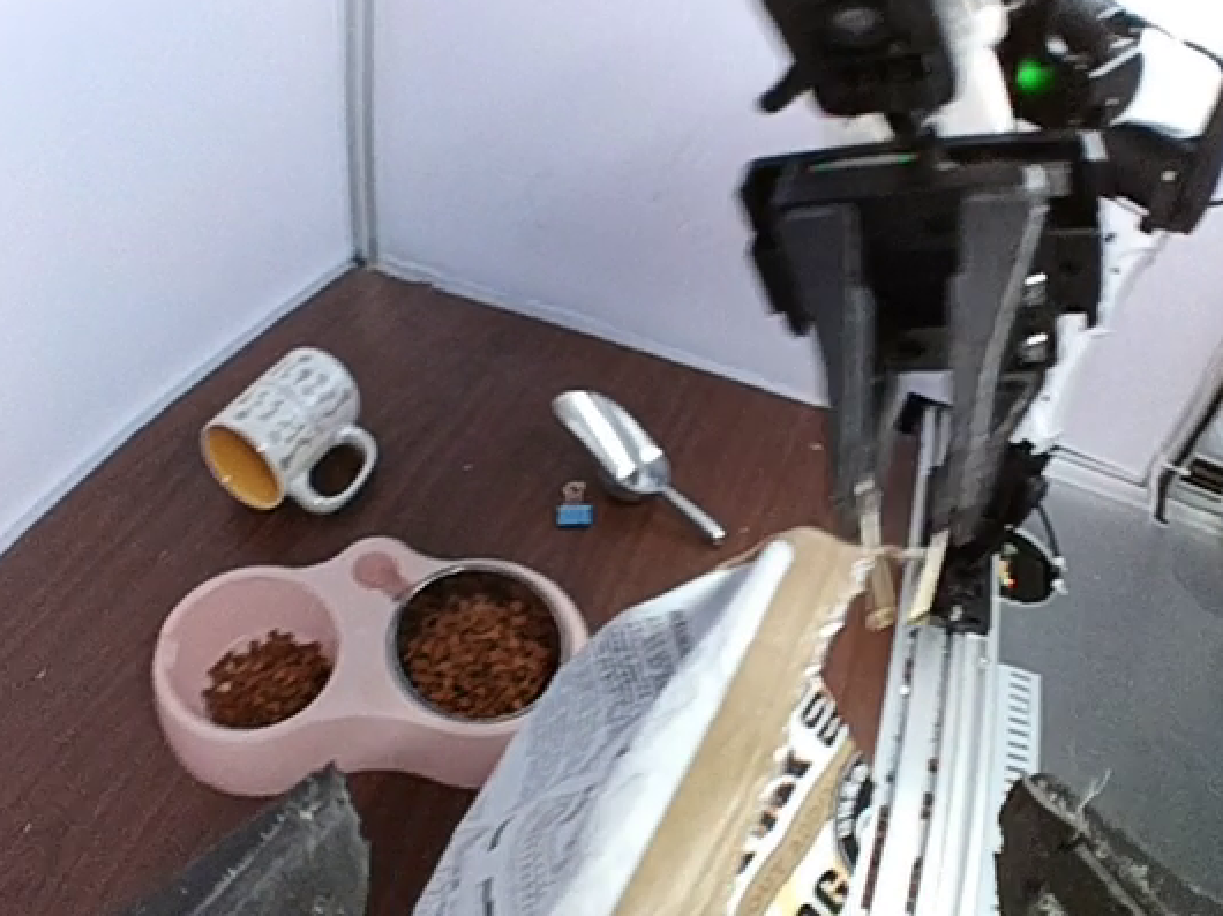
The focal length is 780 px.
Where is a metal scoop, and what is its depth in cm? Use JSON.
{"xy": [635, 462], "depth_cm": 64.2}
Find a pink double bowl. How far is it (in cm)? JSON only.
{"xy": [368, 721], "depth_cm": 41.7}
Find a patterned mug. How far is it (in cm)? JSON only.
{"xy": [296, 414], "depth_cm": 57.1}
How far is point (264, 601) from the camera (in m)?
0.483
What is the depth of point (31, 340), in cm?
50.4
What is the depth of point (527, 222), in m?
0.866
